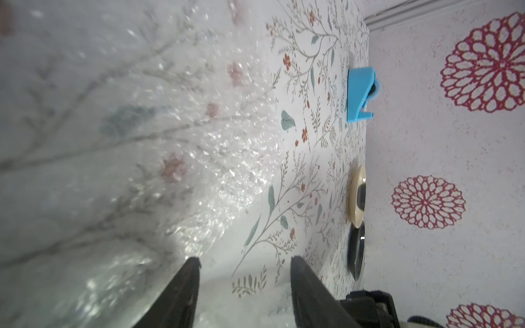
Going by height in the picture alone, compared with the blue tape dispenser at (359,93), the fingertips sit lower.
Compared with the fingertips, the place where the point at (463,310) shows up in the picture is lower.
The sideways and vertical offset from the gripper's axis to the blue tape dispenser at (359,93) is 206 mm right and 40 mm up.
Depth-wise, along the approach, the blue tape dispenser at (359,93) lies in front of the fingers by 307 mm.
